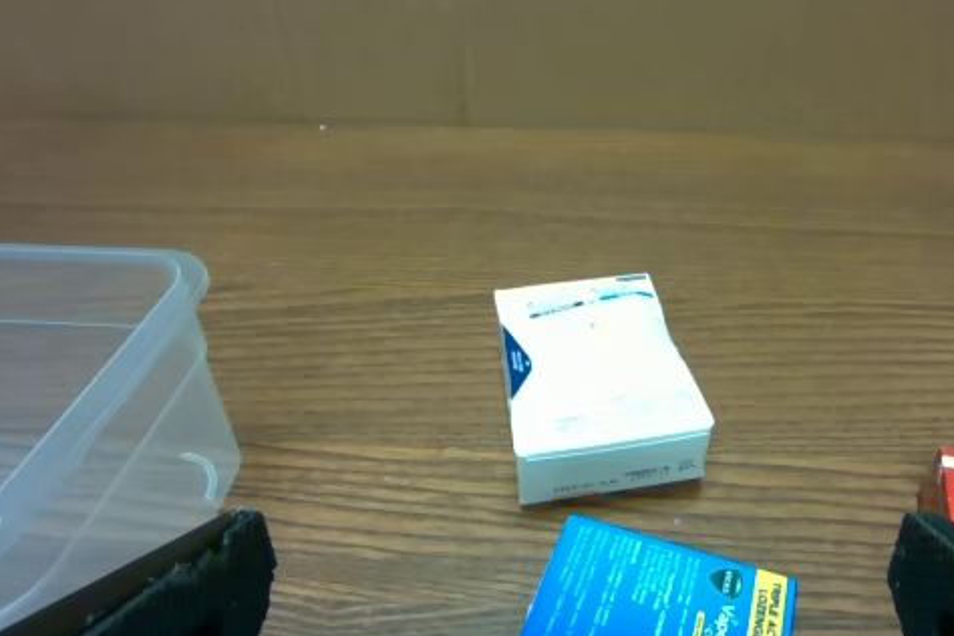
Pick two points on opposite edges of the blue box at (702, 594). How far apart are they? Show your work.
True size ≈ 8.5 cm
Opposite edges: (536, 594), (796, 594)
Size in pixels = 796 − 536 = 260 px
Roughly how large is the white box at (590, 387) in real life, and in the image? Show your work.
True size ≈ 7.8 cm
Opposite edges: (507, 398), (691, 375)
Size in pixels = √((691 − 507)² + (398 − 375)²) = 185 px
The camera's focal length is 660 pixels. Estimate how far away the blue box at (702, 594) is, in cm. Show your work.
Distance = focal length × true size / size in pixels = 660 × 8.5 / 260 = 21.6 cm
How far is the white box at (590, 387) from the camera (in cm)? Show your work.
Distance = focal length × true size / size in pixels = 660 × 7.8 / 185 = 27.8 cm
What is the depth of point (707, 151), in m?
0.555
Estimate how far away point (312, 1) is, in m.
0.526
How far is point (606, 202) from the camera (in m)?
0.480
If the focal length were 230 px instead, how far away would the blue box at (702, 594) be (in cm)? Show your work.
Distance = focal length × true size / size in pixels = 230 × 8.5 / 260 = 7.5 cm
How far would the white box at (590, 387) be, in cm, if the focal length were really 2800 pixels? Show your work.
Distance = focal length × true size / size in pixels = 2800 × 7.8 / 185 = 118.1 cm
